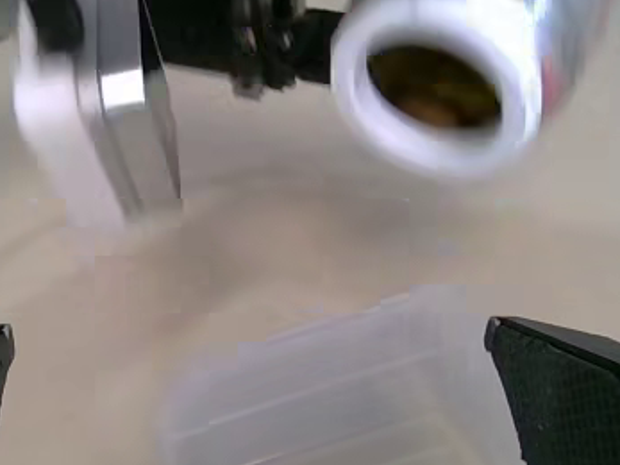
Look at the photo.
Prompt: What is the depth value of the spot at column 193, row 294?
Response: approx. 31.6 centimetres

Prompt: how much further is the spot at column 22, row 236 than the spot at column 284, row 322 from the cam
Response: approx. 7.7 centimetres

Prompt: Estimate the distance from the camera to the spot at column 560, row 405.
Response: approx. 8.9 centimetres

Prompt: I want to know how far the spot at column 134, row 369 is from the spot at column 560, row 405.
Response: approx. 21.9 centimetres

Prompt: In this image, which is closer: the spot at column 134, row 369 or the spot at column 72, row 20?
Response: the spot at column 72, row 20

